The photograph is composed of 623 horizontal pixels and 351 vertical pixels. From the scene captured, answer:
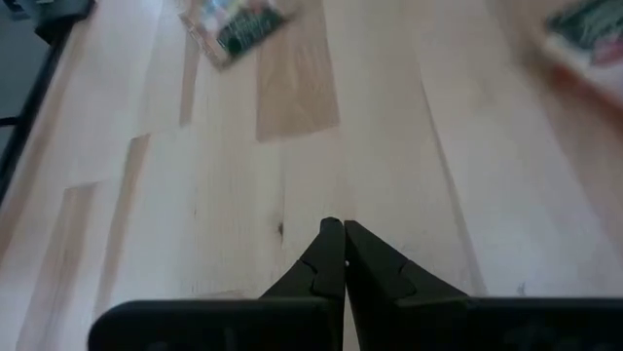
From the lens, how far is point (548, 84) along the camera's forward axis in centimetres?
13.8

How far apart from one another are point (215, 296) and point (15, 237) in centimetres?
14.9

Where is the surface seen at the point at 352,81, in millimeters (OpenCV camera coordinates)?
(22, -51, 170)

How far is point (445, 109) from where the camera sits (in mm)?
147

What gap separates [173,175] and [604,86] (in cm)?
20.2

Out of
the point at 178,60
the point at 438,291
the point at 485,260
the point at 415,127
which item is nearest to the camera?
the point at 438,291

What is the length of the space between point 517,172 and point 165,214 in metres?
0.166

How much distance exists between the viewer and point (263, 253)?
0.141 m

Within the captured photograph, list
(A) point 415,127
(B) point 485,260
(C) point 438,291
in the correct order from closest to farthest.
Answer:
(C) point 438,291 < (B) point 485,260 < (A) point 415,127

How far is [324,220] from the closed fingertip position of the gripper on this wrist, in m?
0.017

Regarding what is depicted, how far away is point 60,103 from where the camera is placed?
0.789 ft

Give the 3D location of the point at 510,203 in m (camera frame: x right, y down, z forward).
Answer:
(0.077, 0.010, 0.122)

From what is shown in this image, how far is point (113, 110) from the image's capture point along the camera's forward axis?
0.716ft

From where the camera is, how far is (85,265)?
16.6 centimetres

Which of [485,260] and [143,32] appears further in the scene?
[143,32]

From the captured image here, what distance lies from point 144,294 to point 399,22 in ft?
0.642

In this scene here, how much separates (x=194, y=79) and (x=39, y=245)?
0.441ft

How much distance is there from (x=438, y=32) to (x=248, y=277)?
0.516 feet

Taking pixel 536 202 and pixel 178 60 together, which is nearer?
pixel 536 202

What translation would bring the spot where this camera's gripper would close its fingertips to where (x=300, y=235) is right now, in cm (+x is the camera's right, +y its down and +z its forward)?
(-1.6, 0.7, 3.1)

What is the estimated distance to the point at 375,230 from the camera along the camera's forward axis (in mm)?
132

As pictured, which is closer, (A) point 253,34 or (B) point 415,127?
(B) point 415,127

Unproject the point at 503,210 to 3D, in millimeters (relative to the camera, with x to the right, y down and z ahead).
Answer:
(74, 13, 121)

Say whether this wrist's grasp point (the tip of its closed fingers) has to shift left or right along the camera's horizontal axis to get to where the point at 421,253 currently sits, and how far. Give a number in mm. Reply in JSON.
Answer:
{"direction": "right", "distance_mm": 32}

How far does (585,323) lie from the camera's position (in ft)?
0.117

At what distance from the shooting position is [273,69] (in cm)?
19.1

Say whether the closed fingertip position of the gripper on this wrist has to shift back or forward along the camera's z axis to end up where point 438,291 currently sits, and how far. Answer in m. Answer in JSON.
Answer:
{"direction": "back", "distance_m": 0.049}
